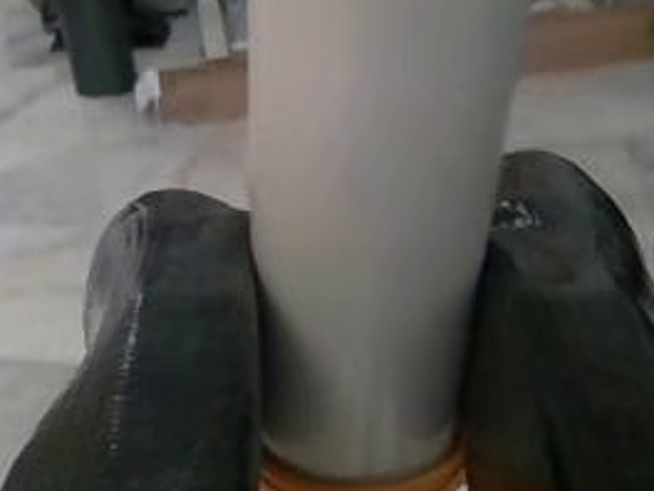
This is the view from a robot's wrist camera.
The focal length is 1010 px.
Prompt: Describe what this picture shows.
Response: Two dark gripper fingers are on either side of a smooth, pale grey cylinder with orange at its lower end, with a light floor and blurry brown and dark green objects behind.

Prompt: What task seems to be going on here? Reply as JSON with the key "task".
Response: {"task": "gripping or holding a pale cylindrical object"}

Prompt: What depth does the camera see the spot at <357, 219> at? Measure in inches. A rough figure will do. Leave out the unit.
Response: 3

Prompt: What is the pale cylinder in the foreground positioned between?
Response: the two dark gripper fingers

